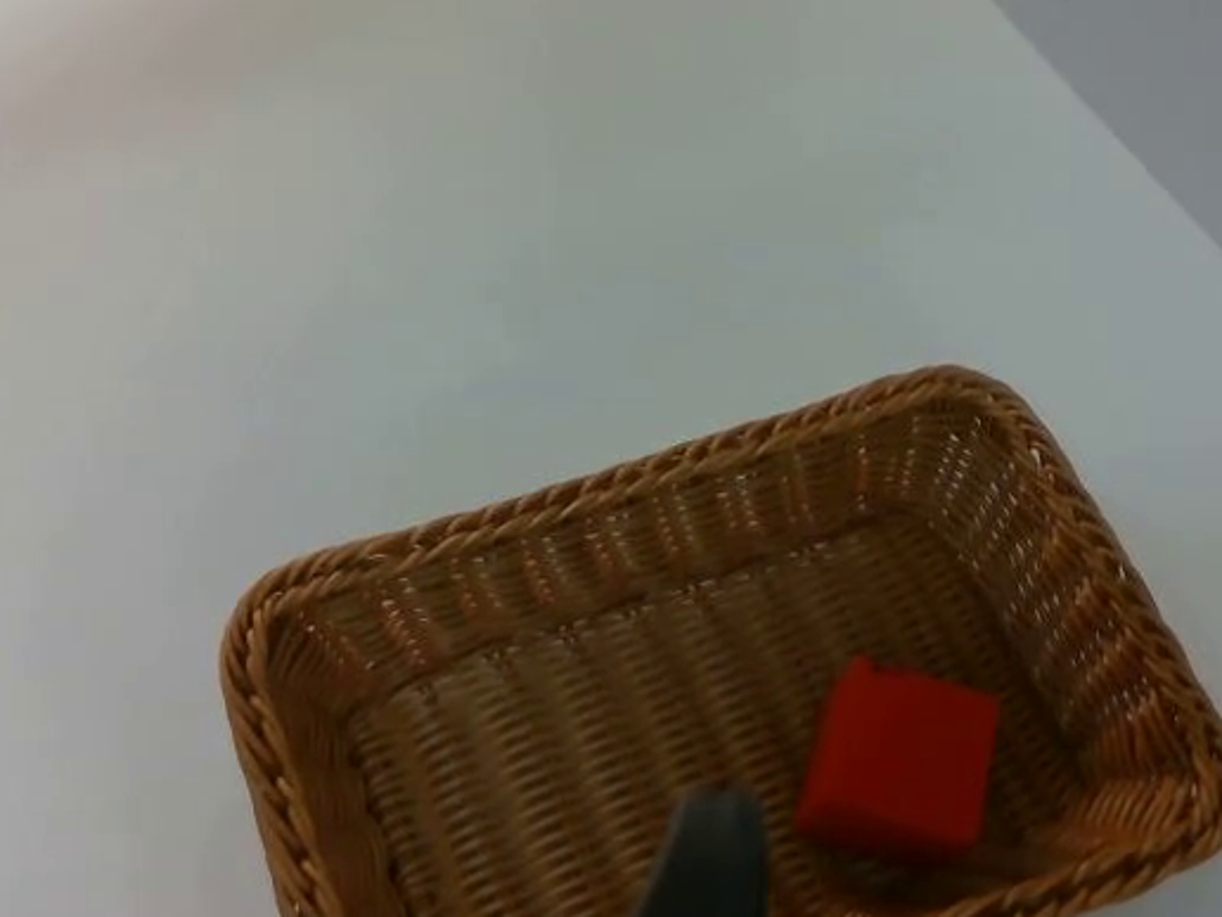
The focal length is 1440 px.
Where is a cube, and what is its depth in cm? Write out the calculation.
Position in the image: (891, 759)
Edges: (881, 853), (928, 677)
Apparent size = √((928 − 881)² + (853 − 677)²) = 182 px
Real size ≈ 5.9 cm
Distance from the camera = focal length × real size ÷ apparent size = 1440 × 5.9 ÷ 182 = 46.7 cm
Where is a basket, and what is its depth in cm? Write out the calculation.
Position in the image: (645, 479)
Edges: (272, 878), (1155, 606)
Apparent size = √((1155 − 272)² + (878 − 606)²) = 924 px
Real size ≈ 29.6 cm
Distance from the camera = focal length × real size ÷ apparent size = 1440 × 29.6 ÷ 924 = 46.1 cm
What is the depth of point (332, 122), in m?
0.629
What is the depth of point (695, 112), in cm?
65.9
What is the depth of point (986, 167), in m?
0.666
